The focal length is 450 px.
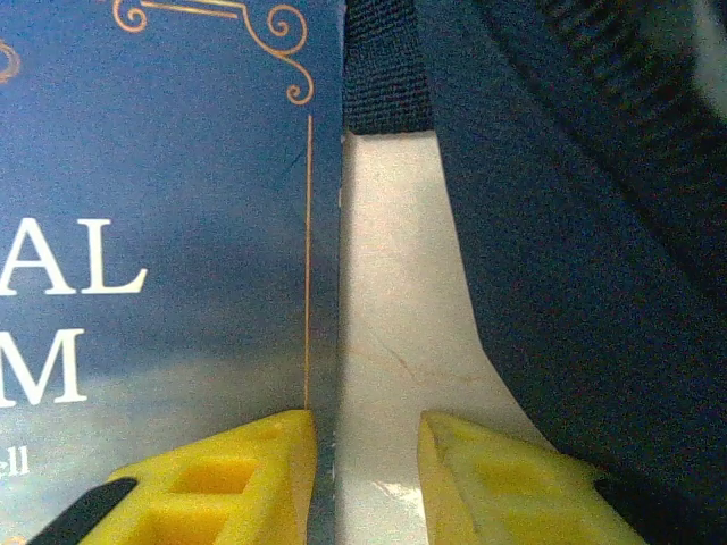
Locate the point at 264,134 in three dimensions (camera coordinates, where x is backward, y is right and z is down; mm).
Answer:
(-89, -19, -28)

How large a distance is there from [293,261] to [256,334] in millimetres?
17

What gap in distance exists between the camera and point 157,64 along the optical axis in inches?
3.27

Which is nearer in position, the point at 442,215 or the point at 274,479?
the point at 274,479

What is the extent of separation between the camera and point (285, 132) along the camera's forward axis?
9.0cm

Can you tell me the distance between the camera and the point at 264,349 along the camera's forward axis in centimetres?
9.5

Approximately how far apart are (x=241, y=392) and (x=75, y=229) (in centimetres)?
4.6

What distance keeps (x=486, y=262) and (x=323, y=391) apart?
0.044 meters

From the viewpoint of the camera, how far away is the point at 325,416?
0.313 feet

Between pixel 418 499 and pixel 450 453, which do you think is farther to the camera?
pixel 418 499

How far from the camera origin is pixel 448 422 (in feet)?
0.275

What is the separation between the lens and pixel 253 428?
0.081 meters

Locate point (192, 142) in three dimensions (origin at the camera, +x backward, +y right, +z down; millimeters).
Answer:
(-87, -33, -25)

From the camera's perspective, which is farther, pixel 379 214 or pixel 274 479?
pixel 379 214

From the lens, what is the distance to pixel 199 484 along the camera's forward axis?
7.0 cm

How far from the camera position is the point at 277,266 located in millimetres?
94

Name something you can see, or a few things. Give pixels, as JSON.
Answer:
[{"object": "bag", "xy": [568, 227]}]

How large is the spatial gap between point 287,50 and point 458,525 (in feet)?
0.284
